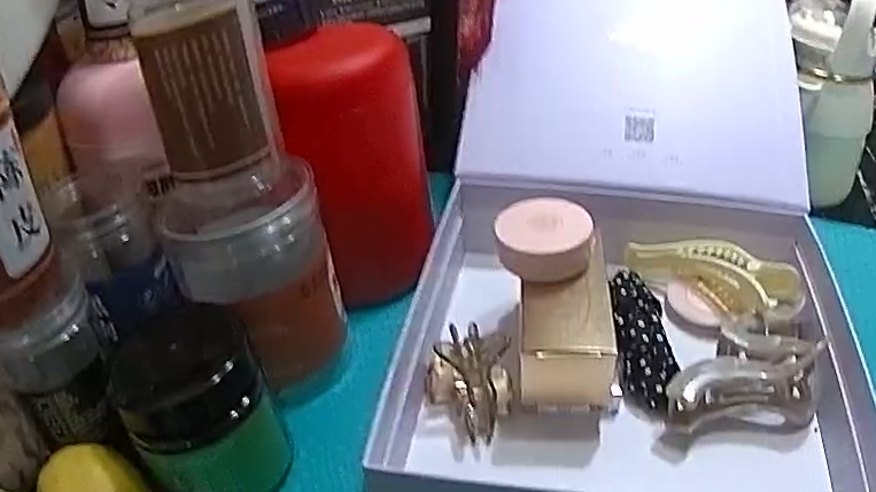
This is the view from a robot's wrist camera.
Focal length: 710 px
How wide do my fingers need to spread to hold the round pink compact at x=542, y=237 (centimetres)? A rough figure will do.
Approx. 5cm.
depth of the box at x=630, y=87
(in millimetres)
Approx. 446mm.
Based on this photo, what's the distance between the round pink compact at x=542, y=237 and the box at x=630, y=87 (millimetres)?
Approx. 160mm.
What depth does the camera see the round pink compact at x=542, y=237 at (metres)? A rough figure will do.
Approx. 0.35m.
